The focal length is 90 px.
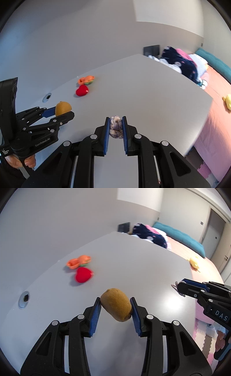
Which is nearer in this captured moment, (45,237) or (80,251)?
(45,237)

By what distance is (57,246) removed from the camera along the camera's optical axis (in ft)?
0.809

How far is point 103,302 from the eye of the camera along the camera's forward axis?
0.098m

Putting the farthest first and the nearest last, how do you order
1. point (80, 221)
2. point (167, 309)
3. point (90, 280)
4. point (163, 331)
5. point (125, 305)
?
1. point (80, 221)
2. point (90, 280)
3. point (167, 309)
4. point (125, 305)
5. point (163, 331)

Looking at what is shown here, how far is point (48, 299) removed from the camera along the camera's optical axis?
0.178m

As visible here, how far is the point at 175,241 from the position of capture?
4.503 feet

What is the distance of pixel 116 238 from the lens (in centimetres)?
42.9

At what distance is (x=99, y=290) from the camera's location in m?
0.212

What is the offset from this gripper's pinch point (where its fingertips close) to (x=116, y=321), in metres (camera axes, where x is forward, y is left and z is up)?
(0.035, -0.002, -0.048)

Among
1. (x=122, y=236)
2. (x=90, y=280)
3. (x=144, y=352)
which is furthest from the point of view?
(x=122, y=236)

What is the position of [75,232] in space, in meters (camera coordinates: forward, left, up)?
(0.282, 0.157, 0.187)

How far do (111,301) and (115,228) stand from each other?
54.4 cm

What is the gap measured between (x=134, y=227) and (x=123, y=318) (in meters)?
0.705

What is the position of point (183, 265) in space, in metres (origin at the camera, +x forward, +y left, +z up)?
(0.329, -0.322, 0.071)

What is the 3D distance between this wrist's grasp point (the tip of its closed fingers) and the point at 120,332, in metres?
0.069

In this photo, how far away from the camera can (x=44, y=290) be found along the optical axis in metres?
0.191

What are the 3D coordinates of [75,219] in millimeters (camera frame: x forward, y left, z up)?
(250, 149, 223)

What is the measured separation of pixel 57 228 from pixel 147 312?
328mm

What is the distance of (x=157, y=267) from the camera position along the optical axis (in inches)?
11.54

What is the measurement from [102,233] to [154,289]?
15.18 inches

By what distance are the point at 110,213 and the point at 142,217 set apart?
2.044ft

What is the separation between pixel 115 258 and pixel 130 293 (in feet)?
0.478

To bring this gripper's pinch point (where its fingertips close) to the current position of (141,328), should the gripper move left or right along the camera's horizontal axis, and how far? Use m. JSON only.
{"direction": "right", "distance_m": 0.022}

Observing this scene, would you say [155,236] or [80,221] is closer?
[80,221]

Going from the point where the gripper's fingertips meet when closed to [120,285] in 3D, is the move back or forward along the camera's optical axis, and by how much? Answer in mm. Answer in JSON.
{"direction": "forward", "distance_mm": 96}

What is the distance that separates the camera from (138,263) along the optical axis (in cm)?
29.7

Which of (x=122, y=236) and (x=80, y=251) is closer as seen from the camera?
(x=80, y=251)
